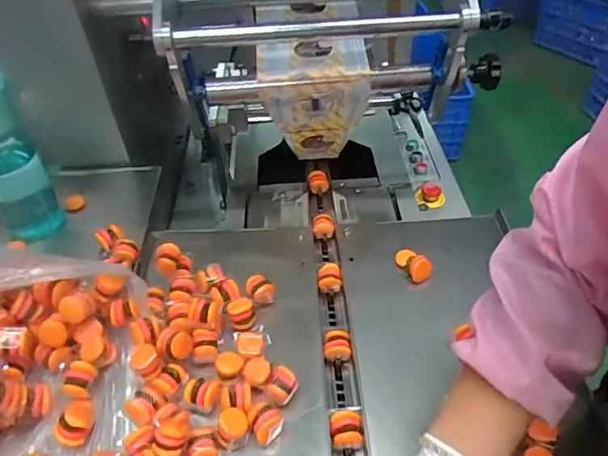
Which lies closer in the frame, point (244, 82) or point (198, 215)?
point (244, 82)

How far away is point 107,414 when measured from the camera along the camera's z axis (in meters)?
0.511

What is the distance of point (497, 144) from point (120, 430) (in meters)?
1.923

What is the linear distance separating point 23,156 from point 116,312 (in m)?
0.268

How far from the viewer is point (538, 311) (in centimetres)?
38.2

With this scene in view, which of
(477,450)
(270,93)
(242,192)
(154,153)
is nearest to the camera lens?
(477,450)

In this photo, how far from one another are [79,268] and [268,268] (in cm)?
42.8

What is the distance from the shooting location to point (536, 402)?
36.9 cm

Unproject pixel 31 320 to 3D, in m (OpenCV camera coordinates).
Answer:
(-0.284, 0.097, 0.527)

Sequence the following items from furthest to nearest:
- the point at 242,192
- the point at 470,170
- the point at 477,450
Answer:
the point at 470,170 → the point at 242,192 → the point at 477,450

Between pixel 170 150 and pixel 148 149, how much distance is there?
4.8 centimetres

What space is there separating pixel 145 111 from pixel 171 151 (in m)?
0.104

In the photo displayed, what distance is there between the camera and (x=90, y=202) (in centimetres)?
78.7

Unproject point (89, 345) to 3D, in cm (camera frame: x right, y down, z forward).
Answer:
(-22.4, 12.3, 52.7)

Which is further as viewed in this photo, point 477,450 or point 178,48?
point 178,48

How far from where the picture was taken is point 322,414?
20.28 inches

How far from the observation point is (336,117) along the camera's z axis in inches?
28.38

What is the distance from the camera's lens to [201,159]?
1.128m

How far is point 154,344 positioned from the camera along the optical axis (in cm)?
52.7

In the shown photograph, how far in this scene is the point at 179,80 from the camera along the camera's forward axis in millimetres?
643

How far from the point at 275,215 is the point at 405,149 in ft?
1.393

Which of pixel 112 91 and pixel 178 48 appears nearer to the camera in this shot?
pixel 178 48

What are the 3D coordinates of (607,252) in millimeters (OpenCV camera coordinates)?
(195, 16, 325)
